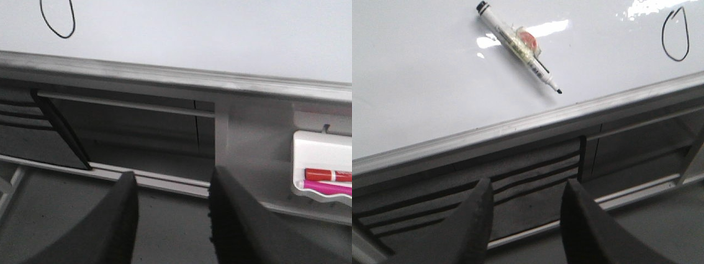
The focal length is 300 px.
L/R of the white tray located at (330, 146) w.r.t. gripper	Right
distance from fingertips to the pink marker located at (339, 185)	35.7 cm
